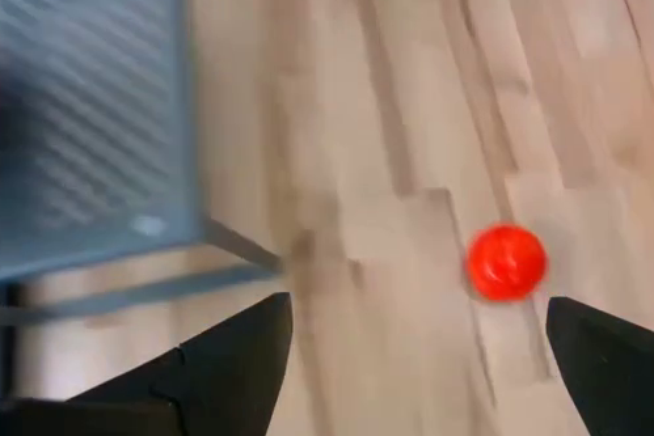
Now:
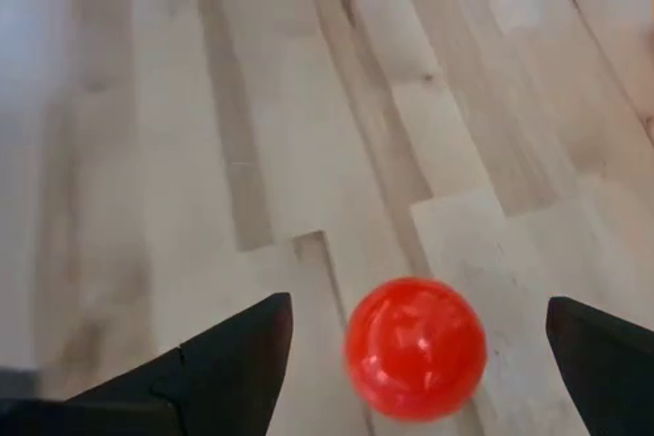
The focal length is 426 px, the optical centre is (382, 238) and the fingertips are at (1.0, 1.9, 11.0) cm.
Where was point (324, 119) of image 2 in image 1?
[449, 110]
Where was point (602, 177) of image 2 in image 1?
[631, 170]
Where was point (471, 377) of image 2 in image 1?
[535, 280]
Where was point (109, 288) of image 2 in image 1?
[313, 210]
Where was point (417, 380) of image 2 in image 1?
[507, 279]
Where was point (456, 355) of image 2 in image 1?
[531, 268]
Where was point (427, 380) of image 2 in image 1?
[512, 280]
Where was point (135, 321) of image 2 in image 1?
[332, 234]
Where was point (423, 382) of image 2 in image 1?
[510, 281]
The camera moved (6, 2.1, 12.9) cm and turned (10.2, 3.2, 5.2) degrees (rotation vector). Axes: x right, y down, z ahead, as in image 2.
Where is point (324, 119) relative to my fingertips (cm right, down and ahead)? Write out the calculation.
Same point in image 1: (449, 110)
Lens distortion: small
Without the rotation = (449, 110) rotated by (-10.2, -3.2, -5.2) degrees = (415, 186)
Shift in x = 415 - 324 = 91 px
Pixels from centre = 415 - 382 = 33 px
Depth = (focal length · move right - pixels from centre · move ahead) / shift = (426 · 6 - 33 · 12.9) / 91 = (2556 - 425.7) / 91 = 2130.3 / 91 = 23.4 cm
Right of the camera = (x - centre x) · depth / focal length = (324 - 382) · 23.4 / 426 = -3.2 cm
Down from the camera = (y - centre y) · depth / focal length = (119 - 238) · 23.4 / 426 = -6.5 cm
From the fingertips = (right, down, depth) - fingertips = (-3.2, -6.5, 23.4) - (1.0, 1.9, 11.0) = (-4.2, -8.4, 12.4) cm
Between the fingers? no
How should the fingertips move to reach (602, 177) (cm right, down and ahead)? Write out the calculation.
Same point in image 1: (631, 170)
Lens distortion: small
Without the rotation = (631, 170) rotated by (-10.2, -3.2, -5.2) degrees = (593, 227)
Shift in y = 227 - 177 = 50 px
Pixels from centre = 227 - 238 = -11 px
Depth = (focal length · move down - pixels from centre · move ahead) / shift = (426 · 2.1 - (-11) · 12.9) / 50 = (894.6 - (-141.9)) / 50 = 1036.5 / 50 = 20.7 cm
Right of the camera = (x - centre x) · depth / focal length = (602 - 382) · 20.7 / 426 = 10.7 cm
Down from the camera = (y - centre y) · depth / focal length = (177 - 238) · 20.7 / 426 = -3.0 cm
From the fingertips = (right, down, depth) - fingertips = (10.7, -3.0, 20.7) - (1.0, 1.9, 11.0) = (9.7, -4.9, 9.7) cm
Between the fingers? no
